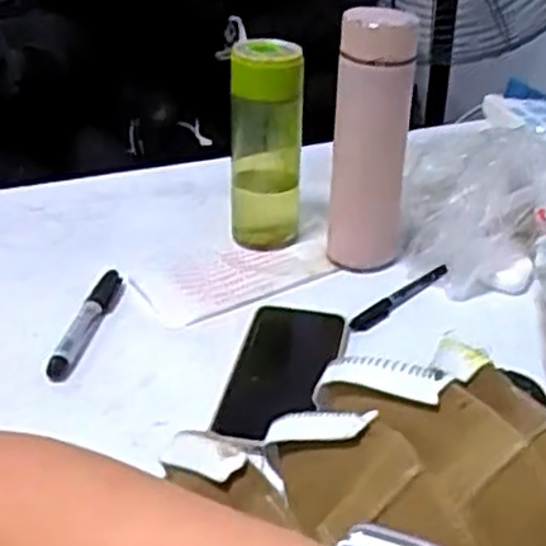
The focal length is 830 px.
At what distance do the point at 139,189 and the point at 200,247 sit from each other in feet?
0.53

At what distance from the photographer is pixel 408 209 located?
773 millimetres

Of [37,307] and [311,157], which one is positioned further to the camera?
[311,157]

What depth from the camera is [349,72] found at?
2.249 ft

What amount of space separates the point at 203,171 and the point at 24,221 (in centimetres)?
22.5

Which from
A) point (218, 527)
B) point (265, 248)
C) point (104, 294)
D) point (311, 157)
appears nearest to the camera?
point (218, 527)

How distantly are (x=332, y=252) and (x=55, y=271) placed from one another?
250mm

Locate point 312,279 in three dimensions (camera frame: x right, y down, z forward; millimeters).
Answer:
(37, 6, 761)

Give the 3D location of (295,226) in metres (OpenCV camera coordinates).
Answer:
(0.023, -0.046, 0.821)

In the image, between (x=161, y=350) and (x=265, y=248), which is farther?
(x=265, y=248)

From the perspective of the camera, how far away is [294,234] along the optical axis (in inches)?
32.38

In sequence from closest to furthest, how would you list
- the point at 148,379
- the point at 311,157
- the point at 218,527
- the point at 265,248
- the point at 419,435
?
the point at 218,527
the point at 419,435
the point at 148,379
the point at 265,248
the point at 311,157

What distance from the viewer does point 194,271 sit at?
0.77 m

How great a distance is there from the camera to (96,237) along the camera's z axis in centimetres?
82.7

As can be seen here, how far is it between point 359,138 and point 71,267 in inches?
10.85

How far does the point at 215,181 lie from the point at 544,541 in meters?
0.69

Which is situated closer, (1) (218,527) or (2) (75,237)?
(1) (218,527)

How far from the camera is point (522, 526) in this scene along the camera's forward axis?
321 millimetres

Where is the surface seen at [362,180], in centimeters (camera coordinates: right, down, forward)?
(8.3, -8.5, 75.9)

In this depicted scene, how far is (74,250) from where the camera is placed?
78.6cm

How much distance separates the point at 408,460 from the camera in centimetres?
35.5

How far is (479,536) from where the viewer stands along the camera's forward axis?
12.57 inches

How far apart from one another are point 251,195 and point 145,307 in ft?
0.51
